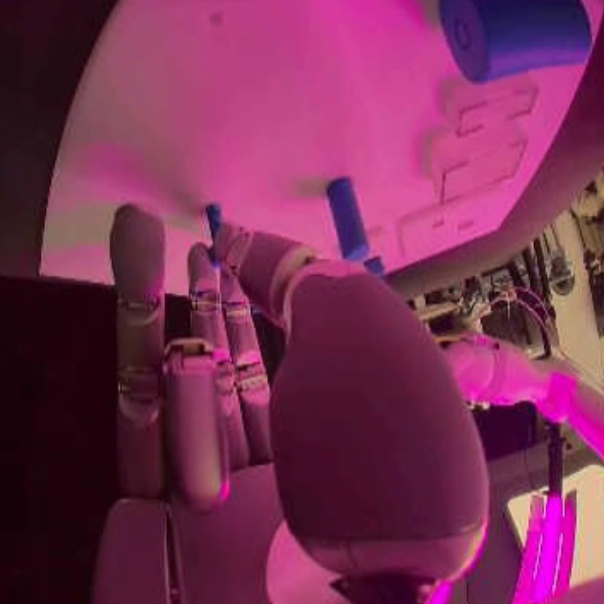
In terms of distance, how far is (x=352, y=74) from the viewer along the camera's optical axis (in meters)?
0.08

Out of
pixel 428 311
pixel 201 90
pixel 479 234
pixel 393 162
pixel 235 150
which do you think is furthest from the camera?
pixel 428 311

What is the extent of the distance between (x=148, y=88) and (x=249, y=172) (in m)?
0.06

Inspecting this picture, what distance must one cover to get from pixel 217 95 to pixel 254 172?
0.05 meters

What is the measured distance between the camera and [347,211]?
0.422ft

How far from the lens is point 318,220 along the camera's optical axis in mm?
183

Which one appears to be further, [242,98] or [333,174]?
[333,174]

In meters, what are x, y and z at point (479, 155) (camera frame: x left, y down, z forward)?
(-0.114, -0.078, 0.117)

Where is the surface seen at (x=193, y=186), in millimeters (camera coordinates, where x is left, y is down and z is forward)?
(58, -52, 114)

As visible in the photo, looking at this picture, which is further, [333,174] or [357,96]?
[333,174]

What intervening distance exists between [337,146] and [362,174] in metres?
0.03

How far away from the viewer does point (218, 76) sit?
0.07m

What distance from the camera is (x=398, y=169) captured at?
147mm

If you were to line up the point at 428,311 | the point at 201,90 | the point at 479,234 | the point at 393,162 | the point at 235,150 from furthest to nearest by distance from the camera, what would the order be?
the point at 428,311
the point at 479,234
the point at 393,162
the point at 235,150
the point at 201,90

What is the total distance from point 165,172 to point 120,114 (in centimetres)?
3.5

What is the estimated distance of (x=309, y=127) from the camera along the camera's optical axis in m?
0.11

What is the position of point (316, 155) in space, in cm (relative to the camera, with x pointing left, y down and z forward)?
(-0.9, -6.6, 12.3)

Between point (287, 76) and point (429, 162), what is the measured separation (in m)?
0.12

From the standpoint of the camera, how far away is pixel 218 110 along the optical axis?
0.08 m

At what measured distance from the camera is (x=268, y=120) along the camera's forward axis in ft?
0.32

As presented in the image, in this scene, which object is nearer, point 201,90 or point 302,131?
point 201,90

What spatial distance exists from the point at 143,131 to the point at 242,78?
0.149 ft

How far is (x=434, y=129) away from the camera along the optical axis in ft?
0.39
